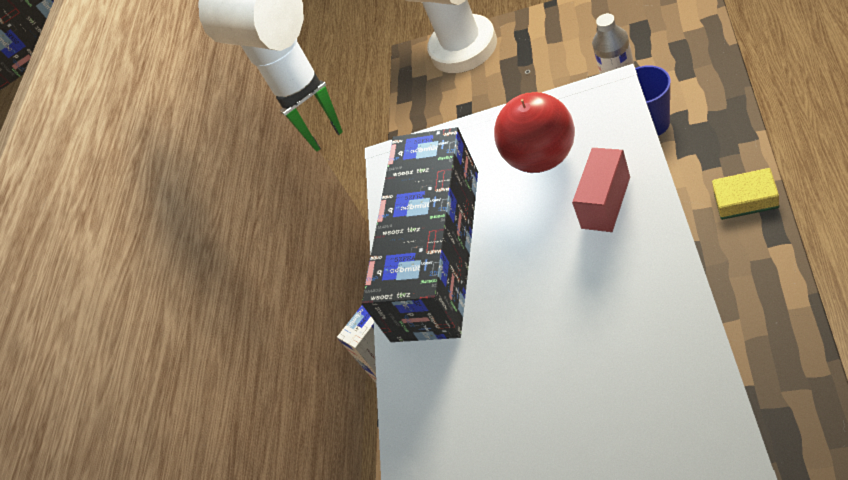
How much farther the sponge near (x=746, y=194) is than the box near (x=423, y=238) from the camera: 0.504 meters.
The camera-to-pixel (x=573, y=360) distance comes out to 0.751 meters.
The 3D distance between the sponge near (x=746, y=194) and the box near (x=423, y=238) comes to 0.701 meters.
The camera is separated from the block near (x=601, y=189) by 0.792 meters.
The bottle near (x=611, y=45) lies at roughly 1.465 meters from the camera.
